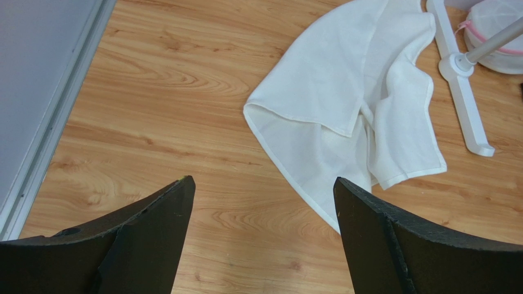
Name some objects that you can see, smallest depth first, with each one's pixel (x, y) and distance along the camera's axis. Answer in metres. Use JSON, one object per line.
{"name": "white cloth", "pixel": [349, 99], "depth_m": 0.470}
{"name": "white metal stand", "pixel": [456, 67], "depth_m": 0.508}

